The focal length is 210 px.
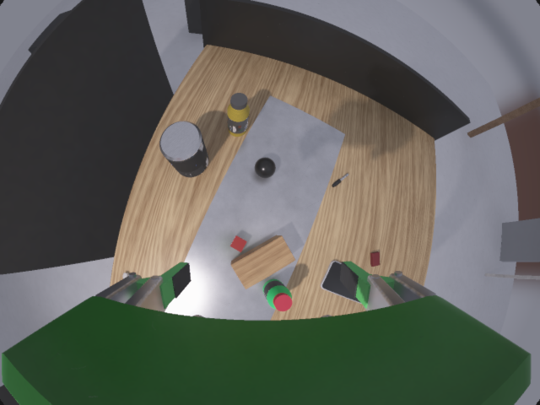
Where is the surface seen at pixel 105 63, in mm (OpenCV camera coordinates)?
(-410, -345, 316)

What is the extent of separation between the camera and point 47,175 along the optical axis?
0.264 m

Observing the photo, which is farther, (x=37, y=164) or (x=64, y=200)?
(x=64, y=200)

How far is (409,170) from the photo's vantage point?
0.509 metres

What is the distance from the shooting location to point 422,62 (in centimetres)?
158.3

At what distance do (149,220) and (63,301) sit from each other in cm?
125.0

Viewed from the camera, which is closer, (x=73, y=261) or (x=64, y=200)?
(x=64, y=200)

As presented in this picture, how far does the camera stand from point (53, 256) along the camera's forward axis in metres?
0.308

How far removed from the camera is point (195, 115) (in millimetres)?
427

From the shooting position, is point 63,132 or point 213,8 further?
point 213,8

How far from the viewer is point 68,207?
0.357 meters

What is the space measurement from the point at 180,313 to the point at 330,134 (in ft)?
1.729

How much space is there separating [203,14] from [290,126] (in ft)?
1.255

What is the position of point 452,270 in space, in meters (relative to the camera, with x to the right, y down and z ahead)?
(1.558, 0.579, 1.220)

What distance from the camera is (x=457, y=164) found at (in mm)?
1399

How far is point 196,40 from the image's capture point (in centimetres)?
111.8

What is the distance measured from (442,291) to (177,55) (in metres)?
2.685
